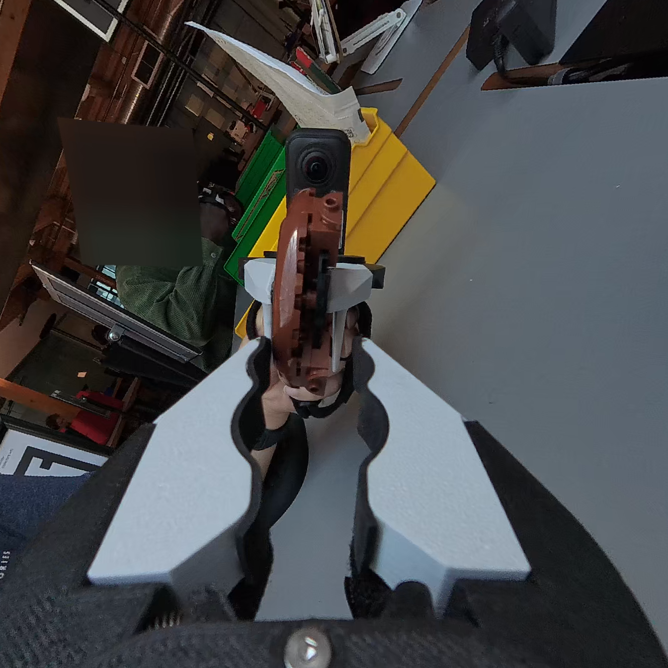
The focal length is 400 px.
Is the grey table located at column 561, row 207 less than 7 inches out from the lens? Return JSON.
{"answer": false}

Estimate the distance between the camera and the black box located at column 514, row 5. (in inches) Return JSON.
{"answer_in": 15.0}

Verify: the yellow bin located at column 385, row 186 has smaller depth from the camera than the assembly located at column 297, row 290. Return JSON.
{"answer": false}

